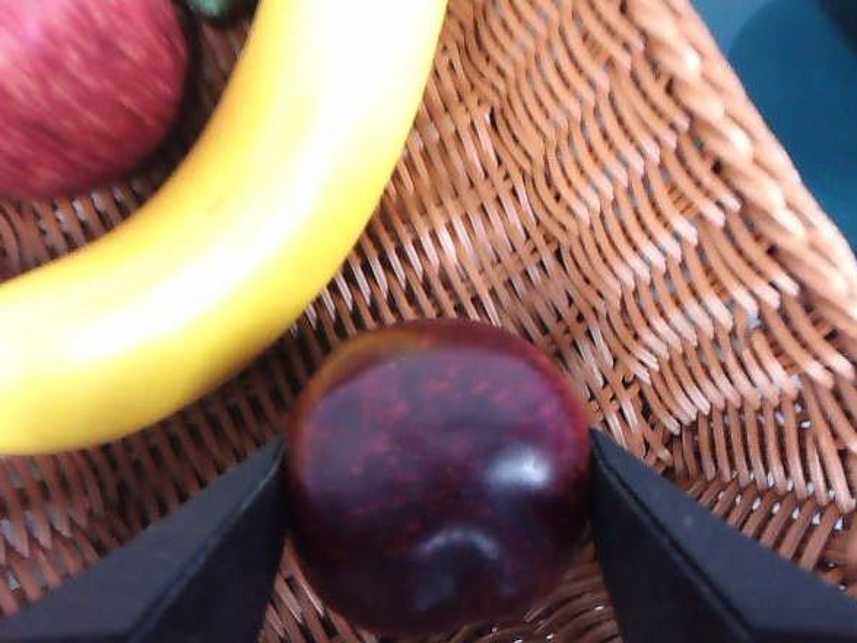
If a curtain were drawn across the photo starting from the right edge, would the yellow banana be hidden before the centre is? no
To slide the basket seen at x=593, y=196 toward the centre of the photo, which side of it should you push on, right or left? right
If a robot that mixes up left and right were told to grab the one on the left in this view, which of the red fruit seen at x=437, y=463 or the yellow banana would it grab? the red fruit
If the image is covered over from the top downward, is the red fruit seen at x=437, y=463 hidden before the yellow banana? no
